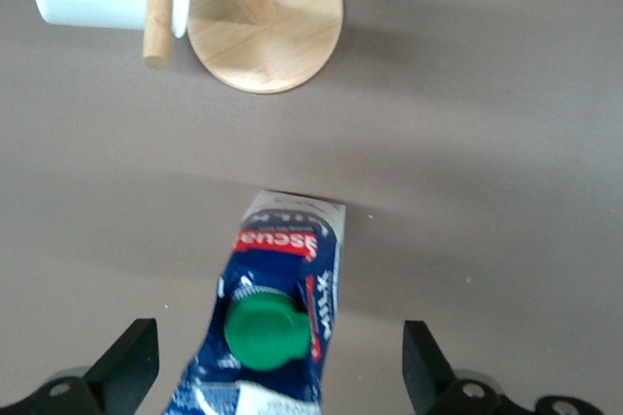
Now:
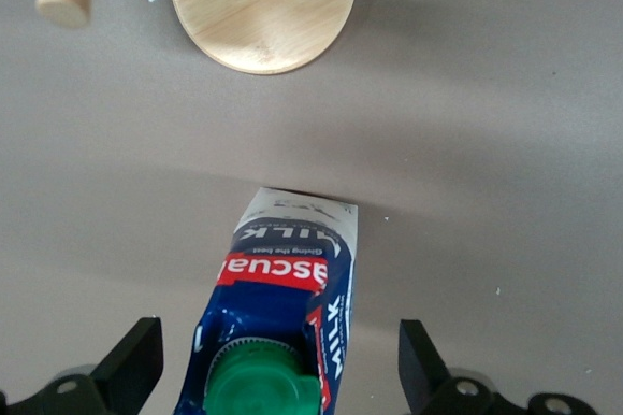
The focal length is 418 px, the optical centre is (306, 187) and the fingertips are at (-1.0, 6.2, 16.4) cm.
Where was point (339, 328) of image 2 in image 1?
[328, 299]
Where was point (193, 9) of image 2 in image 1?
[205, 39]
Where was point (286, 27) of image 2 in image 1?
[283, 54]
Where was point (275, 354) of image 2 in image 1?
[277, 297]
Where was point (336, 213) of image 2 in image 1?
[326, 208]
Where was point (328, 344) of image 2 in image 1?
[318, 309]
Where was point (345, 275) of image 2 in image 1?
[332, 255]
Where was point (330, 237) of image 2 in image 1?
[319, 221]
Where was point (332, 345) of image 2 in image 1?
[321, 311]
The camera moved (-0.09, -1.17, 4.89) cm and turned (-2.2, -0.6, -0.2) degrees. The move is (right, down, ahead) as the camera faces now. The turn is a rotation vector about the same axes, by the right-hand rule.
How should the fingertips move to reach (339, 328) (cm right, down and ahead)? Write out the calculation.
In image 1: (328, 299)
Lens distortion: small
With the camera's turn undone = (328, 299) rotated by (2.2, 0.6, 0.2) degrees = (332, 282)
Shift in y = 282 - 328 = -46 px
Pixels from centre = 282 - 187 = 95 px
Depth = (focal length · move down - pixels from centre · move ahead) / shift = (418 · (-1.17) - 95 · 4.89) / (-46) = (-489.06 - 464.55) / (-46) = -953.61 / (-46) = 20.7 cm
Right of the camera = (x - centre x) · depth / focal length = (339 - 306) · 20.7 / 418 = 1.6 cm
Down from the camera = (y - centre y) · depth / focal length = (328 - 187) · 20.7 / 418 = 7.0 cm
Offset = (right, down, depth) - fingertips = (1.6, 7.0, 20.7) - (-1.0, 6.2, 16.4) = (2.6, 0.8, 4.3) cm
Between the fingers? no
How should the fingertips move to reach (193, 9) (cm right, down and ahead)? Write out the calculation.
In image 1: (205, 39)
Lens distortion: small
With the camera's turn undone = (205, 39) rotated by (2.2, 0.6, 0.2) degrees = (209, 21)
Shift in x = 209 - 193 = 16 px
Pixels from centre = 209 - 306 = -97 px
Depth = (focal length · move right - pixels from centre · move ahead) / shift = (418 · (-0.09) - (-97) · 4.89) / 16 = (-37.62 - (-474.33)) / 16 = 436.71 / 16 = 27.3 cm
Right of the camera = (x - centre x) · depth / focal length = (193 - 306) · 27.3 / 418 = -7.4 cm
Down from the camera = (y - centre y) · depth / focal length = (9 - 187) · 27.3 / 418 = -11.6 cm
Offset = (right, down, depth) - fingertips = (-7.4, -11.6, 27.3) - (-1.0, 6.2, 16.4) = (-6.4, -17.8, 10.9) cm
Between the fingers? no
